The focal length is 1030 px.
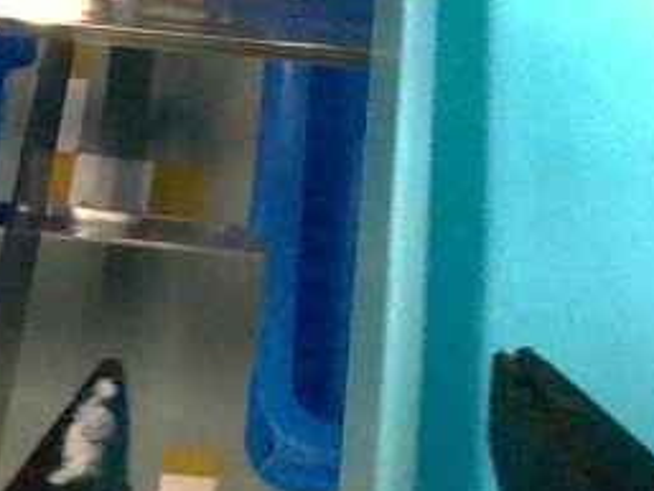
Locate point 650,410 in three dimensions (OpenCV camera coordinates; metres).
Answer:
(0.062, 0.032, 0.209)

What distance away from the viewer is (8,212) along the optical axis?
2.117ft

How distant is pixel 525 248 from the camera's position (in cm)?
22.4

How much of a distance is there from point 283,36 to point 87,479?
0.191m

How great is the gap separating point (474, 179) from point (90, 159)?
2.026ft

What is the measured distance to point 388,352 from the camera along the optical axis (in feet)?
0.374

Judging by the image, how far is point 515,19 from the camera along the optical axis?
24.3cm

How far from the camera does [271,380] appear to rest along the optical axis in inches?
18.66

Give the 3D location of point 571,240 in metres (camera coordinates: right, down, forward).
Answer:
(0.051, -0.001, 0.224)

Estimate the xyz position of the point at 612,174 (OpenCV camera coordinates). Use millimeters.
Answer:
(61, -16, 229)

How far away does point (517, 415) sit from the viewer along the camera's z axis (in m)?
0.099

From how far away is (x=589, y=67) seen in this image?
240 millimetres

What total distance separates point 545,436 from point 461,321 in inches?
5.02

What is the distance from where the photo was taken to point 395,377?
114 millimetres

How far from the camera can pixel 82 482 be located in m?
0.080
